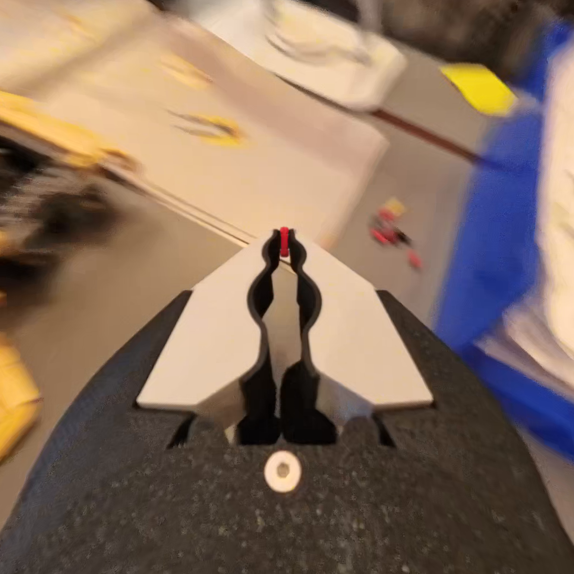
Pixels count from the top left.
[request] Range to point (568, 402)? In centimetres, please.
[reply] 14.6
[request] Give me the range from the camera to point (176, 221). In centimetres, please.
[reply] 22.0
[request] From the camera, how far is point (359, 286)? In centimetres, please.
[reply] 9.7
